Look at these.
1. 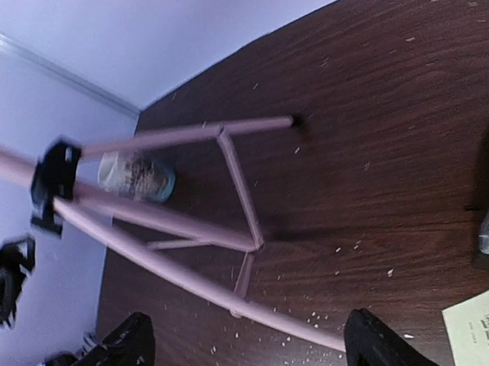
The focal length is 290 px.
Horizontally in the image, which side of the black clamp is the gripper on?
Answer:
right
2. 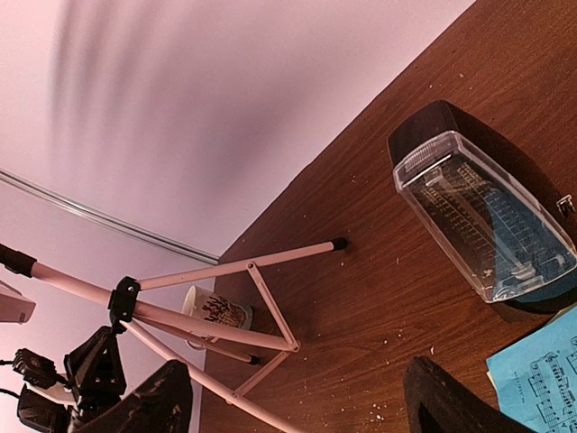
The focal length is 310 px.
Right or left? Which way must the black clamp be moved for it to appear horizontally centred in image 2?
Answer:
right
